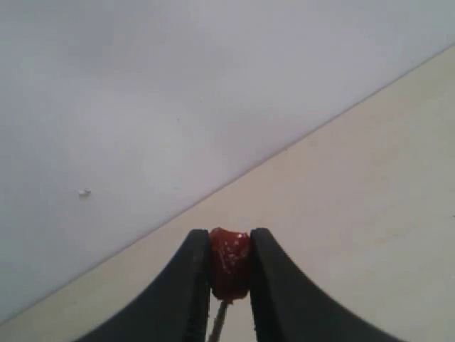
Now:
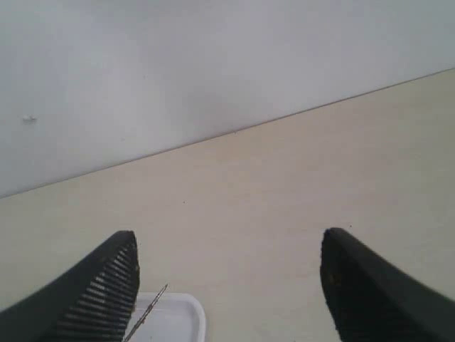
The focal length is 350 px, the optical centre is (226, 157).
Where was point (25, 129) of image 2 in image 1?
[86, 203]
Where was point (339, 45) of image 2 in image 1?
[373, 21]
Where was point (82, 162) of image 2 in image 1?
[145, 222]
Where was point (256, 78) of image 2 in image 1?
[293, 86]
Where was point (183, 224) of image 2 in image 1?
hidden
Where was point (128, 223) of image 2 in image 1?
hidden
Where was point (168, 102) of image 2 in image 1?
[210, 138]
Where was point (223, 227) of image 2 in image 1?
[303, 254]
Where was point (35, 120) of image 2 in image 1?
[90, 192]
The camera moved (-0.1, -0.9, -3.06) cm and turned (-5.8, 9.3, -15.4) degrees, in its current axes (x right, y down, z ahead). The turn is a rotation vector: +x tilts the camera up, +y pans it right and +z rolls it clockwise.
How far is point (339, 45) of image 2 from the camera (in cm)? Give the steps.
In image 1: (373, 21)
Lens distortion: small
Without the rotation = (373, 21) rotated by (5.8, -9.3, 15.4) degrees = (349, 25)
Parallax in y = 25 - 45 = -20 px
Pixels from centre = 25 - 157 = -132 px
Depth = (focal length * move down - pixels from centre * move ahead) / parallax = (350 * (-0.9) - (-132) * (-3.06)) / (-20) = (-315 - 403.92) / (-20) = -718.92 / (-20) = 35.9 cm
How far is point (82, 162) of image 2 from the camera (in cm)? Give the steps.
In image 1: (145, 222)
Lens distortion: small
Without the rotation = (145, 222) rotated by (5.8, -9.3, 15.4) degrees = (74, 156)
Parallax in x = 74 - 82 = -8 px, too small to triangulate
Depth: about 54.3 cm
